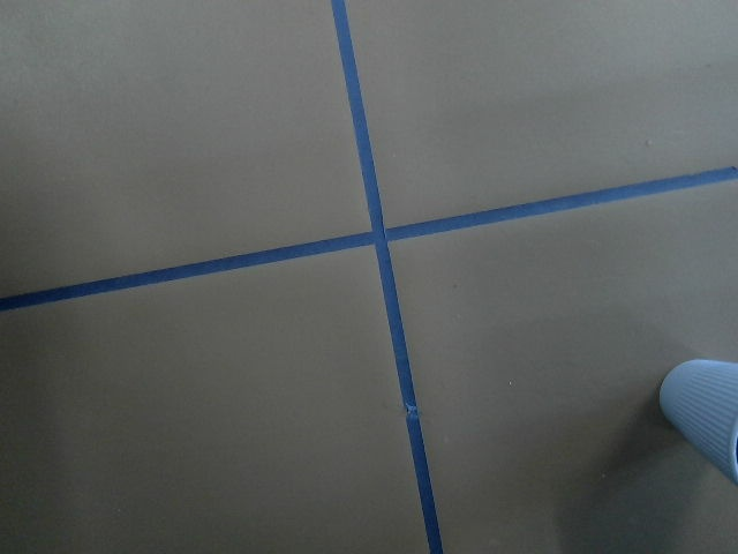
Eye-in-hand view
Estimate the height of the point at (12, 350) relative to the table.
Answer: 0.0 centimeters
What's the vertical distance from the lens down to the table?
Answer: 39.2 centimeters
